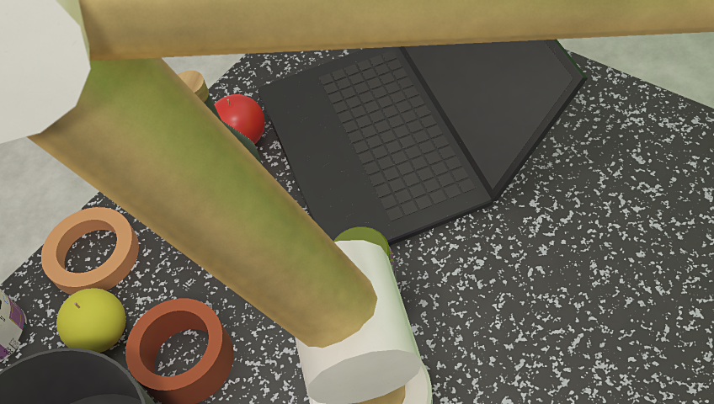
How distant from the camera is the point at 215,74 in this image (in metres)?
2.19

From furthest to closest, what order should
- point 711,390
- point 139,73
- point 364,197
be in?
1. point 364,197
2. point 711,390
3. point 139,73

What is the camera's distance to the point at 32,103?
1.019 feet

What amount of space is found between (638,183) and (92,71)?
0.74 meters

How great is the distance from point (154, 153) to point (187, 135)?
2.1 centimetres

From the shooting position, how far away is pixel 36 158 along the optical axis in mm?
2094

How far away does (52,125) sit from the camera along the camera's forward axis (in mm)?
344

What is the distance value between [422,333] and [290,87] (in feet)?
1.34

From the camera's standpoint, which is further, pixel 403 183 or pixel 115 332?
pixel 403 183

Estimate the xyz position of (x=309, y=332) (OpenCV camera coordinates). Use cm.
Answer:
(-3.5, 9.6, 56.6)

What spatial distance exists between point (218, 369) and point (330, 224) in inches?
8.65

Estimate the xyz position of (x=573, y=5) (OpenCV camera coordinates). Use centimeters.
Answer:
(9.9, -9.0, 35.0)

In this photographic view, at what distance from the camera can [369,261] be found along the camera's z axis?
63.5cm

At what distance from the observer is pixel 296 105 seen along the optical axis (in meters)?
1.04

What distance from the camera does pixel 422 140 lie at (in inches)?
38.58

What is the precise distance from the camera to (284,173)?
0.99m

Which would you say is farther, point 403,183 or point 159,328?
point 403,183
